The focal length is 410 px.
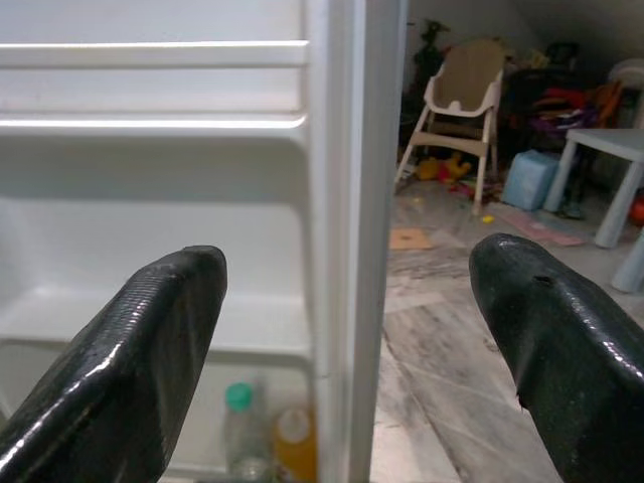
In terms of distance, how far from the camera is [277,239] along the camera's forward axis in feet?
1.365

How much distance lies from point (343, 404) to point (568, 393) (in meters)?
0.407

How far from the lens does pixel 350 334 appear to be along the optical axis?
1.332 ft

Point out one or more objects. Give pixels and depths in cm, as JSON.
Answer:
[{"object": "green cap", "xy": [238, 395], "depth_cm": 44.8}, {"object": "orange bottle", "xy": [292, 444], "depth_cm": 46.9}]

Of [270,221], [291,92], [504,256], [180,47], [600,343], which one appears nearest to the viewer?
[600,343]

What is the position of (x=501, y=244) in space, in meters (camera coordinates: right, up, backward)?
(0.041, -0.001, -0.094)

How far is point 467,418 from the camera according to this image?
1008 mm

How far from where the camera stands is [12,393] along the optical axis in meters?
0.413

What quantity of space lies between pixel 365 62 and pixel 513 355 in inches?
10.68

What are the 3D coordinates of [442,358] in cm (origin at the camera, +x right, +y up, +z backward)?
(33.4, -33.9, -117.2)

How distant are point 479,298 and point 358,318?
31.0 cm

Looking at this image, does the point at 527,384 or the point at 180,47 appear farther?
the point at 180,47

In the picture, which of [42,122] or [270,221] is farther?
[270,221]

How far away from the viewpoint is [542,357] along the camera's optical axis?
0.240 ft

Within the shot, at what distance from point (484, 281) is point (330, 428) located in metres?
0.409

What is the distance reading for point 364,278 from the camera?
1.265 feet

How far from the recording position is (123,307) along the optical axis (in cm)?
6.7

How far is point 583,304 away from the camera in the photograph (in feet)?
0.220
